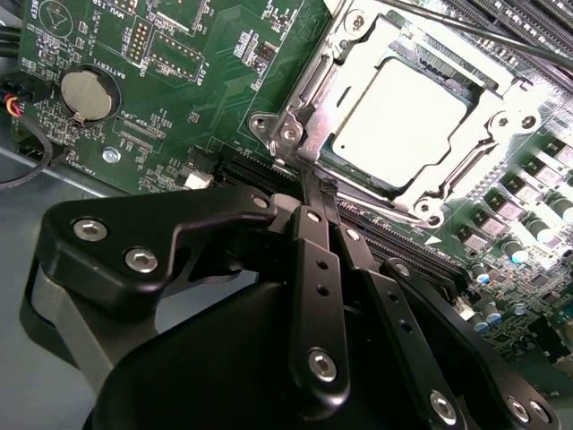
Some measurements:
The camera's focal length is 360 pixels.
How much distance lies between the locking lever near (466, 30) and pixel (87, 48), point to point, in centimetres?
14 cm
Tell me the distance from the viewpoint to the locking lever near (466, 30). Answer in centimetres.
12 cm
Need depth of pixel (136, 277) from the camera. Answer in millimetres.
67 mm
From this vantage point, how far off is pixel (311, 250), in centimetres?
10 cm
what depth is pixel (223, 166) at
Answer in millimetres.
145 mm
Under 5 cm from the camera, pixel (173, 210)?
no
